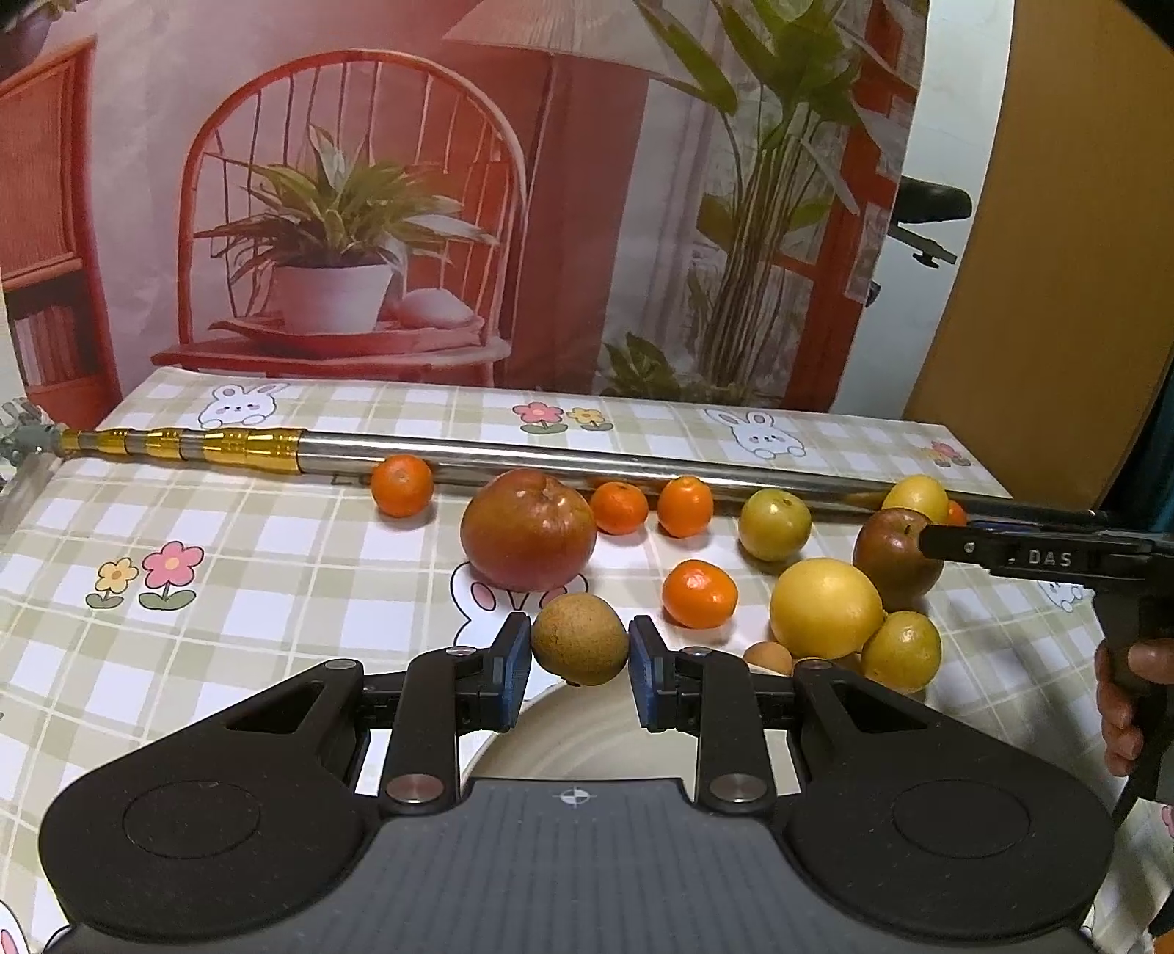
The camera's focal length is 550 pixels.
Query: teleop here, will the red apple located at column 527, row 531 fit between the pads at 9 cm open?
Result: Yep
